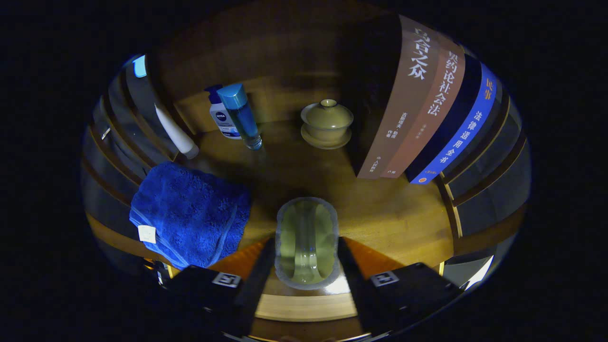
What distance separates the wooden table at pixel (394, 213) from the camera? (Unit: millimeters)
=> 195 millimeters
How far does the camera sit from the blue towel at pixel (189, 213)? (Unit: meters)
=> 0.140 meters
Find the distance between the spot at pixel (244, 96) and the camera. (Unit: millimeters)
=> 173 millimeters
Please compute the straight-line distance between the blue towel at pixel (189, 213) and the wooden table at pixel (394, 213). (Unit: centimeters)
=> 26.9 centimeters
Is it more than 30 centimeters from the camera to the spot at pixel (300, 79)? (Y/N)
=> N
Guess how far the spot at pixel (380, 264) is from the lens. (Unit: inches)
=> 3.3 inches
